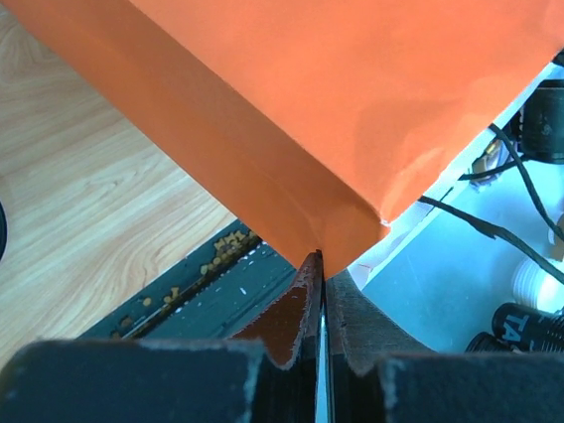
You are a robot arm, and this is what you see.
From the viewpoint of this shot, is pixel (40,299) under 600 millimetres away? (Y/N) Y.
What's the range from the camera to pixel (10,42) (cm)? Approx. 27.0 centimetres.
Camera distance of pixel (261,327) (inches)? Approx. 3.3 inches.
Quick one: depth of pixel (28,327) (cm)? Approx. 30.9 centimetres.
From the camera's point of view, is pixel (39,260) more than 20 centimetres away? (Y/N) Y.
